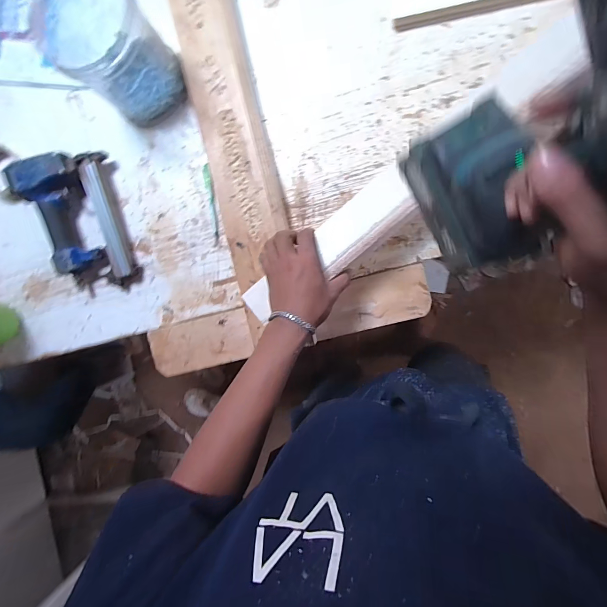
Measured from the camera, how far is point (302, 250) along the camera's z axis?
467mm

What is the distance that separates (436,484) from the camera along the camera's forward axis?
12.19 inches

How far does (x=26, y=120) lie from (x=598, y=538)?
956 millimetres

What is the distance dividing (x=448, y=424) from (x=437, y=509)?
16.5 cm

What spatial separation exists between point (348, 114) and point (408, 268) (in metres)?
0.267

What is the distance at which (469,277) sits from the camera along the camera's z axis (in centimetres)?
130.9

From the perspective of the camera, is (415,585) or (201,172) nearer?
(415,585)

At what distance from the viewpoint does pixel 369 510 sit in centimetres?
25.4

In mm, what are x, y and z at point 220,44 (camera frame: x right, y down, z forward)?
(-130, -411, 554)

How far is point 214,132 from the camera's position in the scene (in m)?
0.564

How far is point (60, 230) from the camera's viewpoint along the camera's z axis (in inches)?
24.12

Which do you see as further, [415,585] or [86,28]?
[86,28]

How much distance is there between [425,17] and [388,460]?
63.1 cm

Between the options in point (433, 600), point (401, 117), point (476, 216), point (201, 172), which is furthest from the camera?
point (201, 172)

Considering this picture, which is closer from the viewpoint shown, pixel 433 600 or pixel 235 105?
pixel 433 600

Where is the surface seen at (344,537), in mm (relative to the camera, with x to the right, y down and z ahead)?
(28, 157, 221)

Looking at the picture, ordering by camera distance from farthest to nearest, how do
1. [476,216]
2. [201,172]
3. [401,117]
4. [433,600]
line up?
1. [201,172]
2. [401,117]
3. [476,216]
4. [433,600]

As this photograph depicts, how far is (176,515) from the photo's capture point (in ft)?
1.025

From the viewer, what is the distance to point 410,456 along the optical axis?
1.163 feet

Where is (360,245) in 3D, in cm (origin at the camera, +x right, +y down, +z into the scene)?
(8.1, -8.1, 47.7)

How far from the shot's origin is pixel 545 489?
1.000 ft

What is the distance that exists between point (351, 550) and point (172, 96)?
660 mm

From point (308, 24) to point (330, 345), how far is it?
3.480 ft
